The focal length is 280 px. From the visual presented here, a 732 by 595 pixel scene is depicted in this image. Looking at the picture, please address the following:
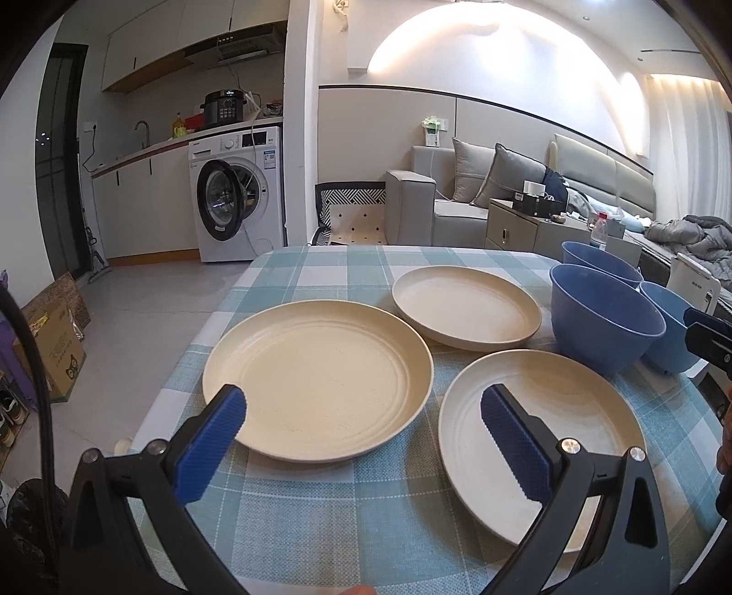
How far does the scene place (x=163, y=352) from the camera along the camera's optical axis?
926 mm

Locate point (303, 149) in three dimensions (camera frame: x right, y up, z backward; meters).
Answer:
(-0.346, 0.878, -1.408)

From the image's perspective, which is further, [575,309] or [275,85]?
[275,85]

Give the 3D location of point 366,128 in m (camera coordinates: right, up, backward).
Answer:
(0.019, 1.287, -1.782)

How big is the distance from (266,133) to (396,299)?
1.480 meters

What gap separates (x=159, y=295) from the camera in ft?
4.357

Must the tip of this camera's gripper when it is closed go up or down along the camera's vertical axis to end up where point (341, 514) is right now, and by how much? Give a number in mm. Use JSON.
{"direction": "down", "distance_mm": 96}

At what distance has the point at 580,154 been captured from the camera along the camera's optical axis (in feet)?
5.501

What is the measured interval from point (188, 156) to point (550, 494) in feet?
6.781

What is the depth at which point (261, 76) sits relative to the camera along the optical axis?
1.449 meters

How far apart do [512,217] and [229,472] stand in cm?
114.4

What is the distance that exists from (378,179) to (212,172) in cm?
120.0

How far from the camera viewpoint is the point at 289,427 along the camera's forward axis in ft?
0.647

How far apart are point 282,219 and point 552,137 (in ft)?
7.696

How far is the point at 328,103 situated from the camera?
5.501ft

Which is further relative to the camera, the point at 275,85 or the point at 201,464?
the point at 275,85

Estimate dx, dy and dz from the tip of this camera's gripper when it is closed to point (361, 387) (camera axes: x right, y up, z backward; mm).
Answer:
(-2, -38, -106)

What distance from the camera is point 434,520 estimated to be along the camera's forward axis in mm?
133

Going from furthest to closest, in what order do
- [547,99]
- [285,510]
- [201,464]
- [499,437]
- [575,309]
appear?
[547,99], [575,309], [285,510], [499,437], [201,464]

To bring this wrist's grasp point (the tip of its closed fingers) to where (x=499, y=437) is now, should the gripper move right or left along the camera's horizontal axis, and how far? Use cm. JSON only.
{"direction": "right", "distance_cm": 5.3}

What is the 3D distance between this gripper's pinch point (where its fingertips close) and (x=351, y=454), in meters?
0.061

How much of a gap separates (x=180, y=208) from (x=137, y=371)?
126.5 cm

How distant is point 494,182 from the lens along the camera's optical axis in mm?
1486

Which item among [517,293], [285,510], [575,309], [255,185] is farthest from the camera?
[255,185]

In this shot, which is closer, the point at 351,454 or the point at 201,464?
the point at 201,464

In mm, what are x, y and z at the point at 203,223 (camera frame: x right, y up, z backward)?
(-997, 499, -1486)

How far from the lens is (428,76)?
1572mm
